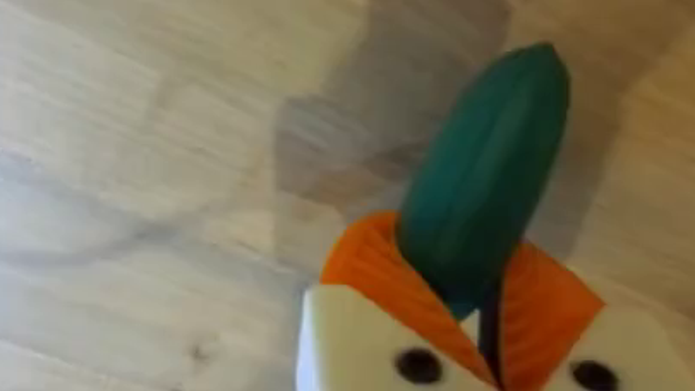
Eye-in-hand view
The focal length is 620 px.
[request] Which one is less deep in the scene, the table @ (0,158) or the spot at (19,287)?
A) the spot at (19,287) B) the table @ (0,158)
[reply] B
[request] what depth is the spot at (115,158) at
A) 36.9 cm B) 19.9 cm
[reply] B
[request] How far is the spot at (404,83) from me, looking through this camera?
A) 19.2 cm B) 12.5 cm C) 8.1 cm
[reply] A
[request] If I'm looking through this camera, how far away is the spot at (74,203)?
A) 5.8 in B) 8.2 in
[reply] B
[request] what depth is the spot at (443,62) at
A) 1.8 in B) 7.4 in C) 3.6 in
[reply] B
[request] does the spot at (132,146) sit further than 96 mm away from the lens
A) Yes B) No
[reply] A
